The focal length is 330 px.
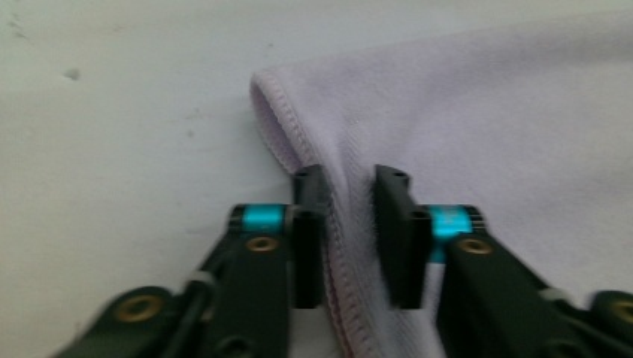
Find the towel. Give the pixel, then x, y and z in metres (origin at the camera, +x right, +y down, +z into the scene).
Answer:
(484, 112), at (0.072, -0.028, 0.138)

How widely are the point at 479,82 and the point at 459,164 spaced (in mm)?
53

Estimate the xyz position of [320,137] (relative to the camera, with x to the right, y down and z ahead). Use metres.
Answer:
(0.001, -0.013, 0.103)

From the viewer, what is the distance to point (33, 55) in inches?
5.34

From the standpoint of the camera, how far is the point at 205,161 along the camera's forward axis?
119 mm

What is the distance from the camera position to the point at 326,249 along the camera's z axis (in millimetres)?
83

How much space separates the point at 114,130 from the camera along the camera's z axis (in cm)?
12.1

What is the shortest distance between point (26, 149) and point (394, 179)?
0.13 m

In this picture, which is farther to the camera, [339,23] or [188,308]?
[339,23]

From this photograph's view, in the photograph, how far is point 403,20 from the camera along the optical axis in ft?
0.60

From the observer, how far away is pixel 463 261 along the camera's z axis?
0.07 metres

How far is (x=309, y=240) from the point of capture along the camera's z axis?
73mm

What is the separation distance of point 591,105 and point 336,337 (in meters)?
0.17

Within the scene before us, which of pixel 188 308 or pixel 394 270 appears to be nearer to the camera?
pixel 188 308

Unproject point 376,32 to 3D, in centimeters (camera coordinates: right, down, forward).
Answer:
(3.2, -7.9, 17.3)

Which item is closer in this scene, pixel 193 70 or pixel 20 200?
pixel 20 200

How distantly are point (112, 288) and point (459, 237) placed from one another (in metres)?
0.10

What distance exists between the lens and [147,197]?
0.11 m
